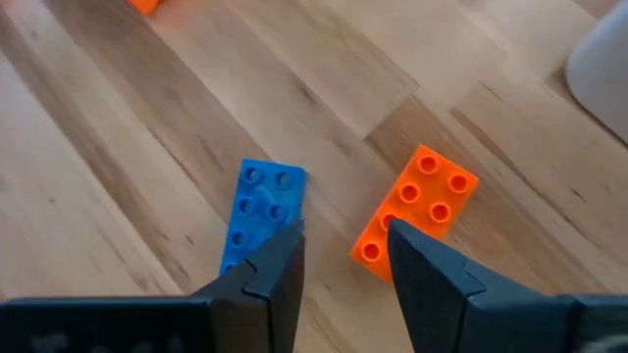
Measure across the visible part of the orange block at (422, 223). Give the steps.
True size ≈ 3.2 cm
Endpoints: (385, 199), (443, 237)
Size in the image = √((443 − 385)² + (237 − 199)²) = 69 px
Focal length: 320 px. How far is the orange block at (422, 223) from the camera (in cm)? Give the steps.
Depth = focal length × true size ÷ size in the image = 320 × 3.2 ÷ 69 = 14.8 cm
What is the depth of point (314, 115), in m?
0.18
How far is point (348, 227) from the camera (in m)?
0.17
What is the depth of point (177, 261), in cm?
18.1
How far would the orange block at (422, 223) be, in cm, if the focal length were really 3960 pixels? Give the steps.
Depth = focal length × true size ÷ size in the image = 3960 × 3.2 ÷ 69 = 183.7 cm
